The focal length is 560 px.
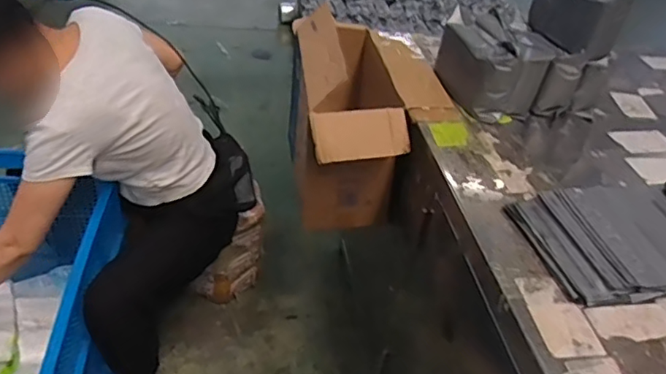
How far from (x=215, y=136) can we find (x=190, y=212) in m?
0.276

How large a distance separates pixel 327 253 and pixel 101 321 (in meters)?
0.790

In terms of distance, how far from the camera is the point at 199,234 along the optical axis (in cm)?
133.6

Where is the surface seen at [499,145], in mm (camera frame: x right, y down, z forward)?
(319, -79, 1058)

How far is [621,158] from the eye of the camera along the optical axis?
1.048 m

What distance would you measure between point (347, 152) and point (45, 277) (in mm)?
1036

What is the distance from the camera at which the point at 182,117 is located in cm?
125.7

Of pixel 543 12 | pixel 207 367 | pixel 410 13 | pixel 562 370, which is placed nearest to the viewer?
pixel 562 370

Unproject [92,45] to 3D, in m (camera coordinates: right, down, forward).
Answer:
(-0.481, -0.283, 1.104)

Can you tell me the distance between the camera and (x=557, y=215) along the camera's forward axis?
2.883ft

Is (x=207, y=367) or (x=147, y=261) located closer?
(x=147, y=261)

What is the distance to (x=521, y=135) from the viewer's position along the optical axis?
114.2 centimetres

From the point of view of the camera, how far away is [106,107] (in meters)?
1.110

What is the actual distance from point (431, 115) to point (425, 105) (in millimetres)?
31

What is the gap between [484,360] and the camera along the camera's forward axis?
45.16 inches

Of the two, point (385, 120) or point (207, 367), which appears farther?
point (207, 367)

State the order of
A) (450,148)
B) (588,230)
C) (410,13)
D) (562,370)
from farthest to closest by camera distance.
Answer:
(410,13), (450,148), (588,230), (562,370)

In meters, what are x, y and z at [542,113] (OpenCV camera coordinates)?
(0.435, -0.153, 1.148)

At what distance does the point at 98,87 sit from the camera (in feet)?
3.594

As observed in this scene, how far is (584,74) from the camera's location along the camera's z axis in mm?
1103

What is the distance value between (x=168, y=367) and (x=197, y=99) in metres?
0.731

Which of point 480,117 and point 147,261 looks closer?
point 480,117

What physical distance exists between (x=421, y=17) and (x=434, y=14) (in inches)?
2.44
